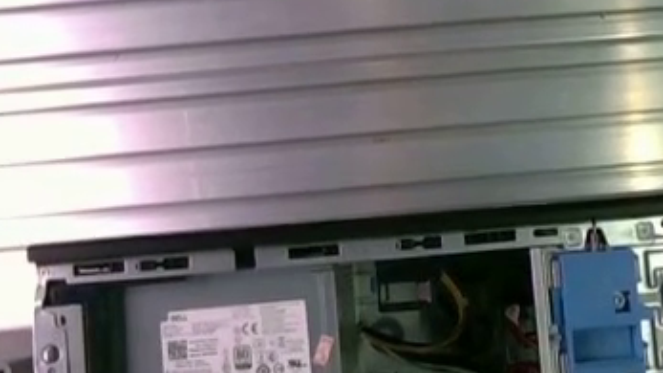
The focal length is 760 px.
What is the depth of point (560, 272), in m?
0.396
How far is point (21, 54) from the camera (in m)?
0.574
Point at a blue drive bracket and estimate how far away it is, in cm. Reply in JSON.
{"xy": [598, 312], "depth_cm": 39.3}
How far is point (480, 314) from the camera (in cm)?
55.2
